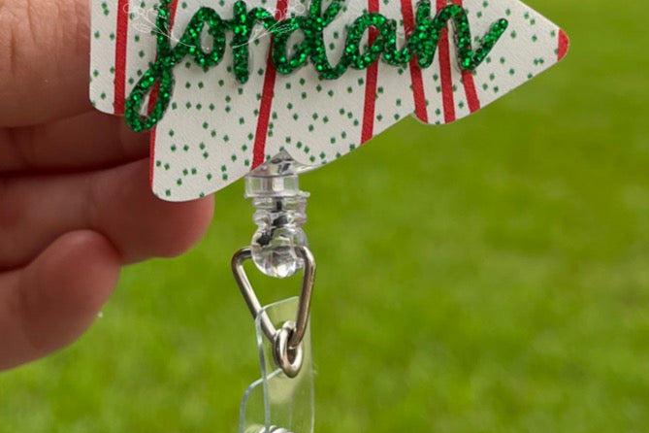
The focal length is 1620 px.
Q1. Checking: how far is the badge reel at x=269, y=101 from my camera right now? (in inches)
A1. 9.3

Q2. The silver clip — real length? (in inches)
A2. 0.8

